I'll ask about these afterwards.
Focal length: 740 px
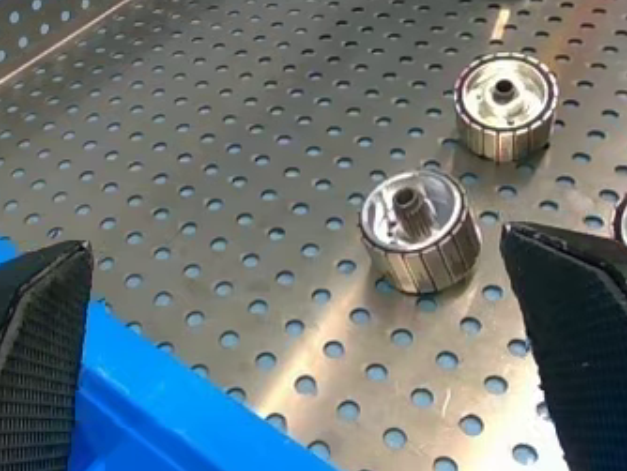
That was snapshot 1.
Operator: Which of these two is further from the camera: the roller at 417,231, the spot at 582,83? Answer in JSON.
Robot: {"value": "spot at 582,83"}
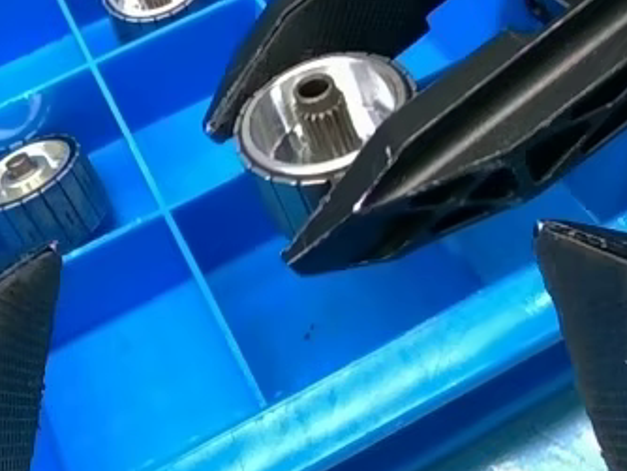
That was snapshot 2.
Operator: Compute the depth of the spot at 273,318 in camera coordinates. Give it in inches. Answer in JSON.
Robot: {"value_in": 8.0}
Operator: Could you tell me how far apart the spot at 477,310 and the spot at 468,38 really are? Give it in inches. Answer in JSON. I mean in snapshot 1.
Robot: {"value_in": 7.0}
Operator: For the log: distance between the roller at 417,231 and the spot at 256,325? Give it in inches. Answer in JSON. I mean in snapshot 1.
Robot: {"value_in": 2.5}
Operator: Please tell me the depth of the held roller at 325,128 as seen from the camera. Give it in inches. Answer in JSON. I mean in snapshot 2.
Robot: {"value_in": 6.1}
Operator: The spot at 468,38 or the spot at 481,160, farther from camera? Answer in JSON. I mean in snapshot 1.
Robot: {"value": "spot at 468,38"}
